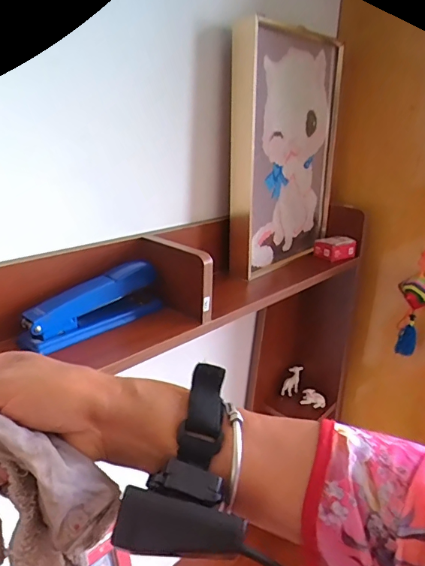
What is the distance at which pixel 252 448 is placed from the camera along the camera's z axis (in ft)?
0.879

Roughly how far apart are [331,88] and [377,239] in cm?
28.1

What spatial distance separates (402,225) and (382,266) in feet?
0.375

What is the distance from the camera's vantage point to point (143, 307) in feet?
1.589

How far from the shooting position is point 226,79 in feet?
1.715

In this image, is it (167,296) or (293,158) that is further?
(293,158)

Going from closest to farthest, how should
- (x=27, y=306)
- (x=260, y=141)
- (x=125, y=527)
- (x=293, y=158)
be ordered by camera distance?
(x=125, y=527), (x=27, y=306), (x=260, y=141), (x=293, y=158)

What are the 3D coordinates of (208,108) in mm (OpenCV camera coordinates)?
(-5, -208, 522)

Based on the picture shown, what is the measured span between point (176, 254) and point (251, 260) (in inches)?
6.30

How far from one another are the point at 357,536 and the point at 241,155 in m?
0.422

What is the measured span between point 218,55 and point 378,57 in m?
0.320

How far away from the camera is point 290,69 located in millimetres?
561

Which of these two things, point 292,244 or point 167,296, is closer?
point 167,296

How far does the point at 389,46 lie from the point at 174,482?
688 mm

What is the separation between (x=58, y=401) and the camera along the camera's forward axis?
0.257 m

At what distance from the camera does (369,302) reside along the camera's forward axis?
0.776 m

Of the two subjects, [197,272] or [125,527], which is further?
[197,272]

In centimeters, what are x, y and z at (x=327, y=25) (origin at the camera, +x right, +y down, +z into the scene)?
(17.7, -39.8, 67.5)

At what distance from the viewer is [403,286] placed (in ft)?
2.228

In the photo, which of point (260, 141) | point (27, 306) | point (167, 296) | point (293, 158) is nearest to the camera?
point (27, 306)

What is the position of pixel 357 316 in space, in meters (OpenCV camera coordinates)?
(0.265, 0.061, 0.800)

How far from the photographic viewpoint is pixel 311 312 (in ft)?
2.720

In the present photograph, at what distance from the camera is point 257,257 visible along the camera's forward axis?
2.025 ft
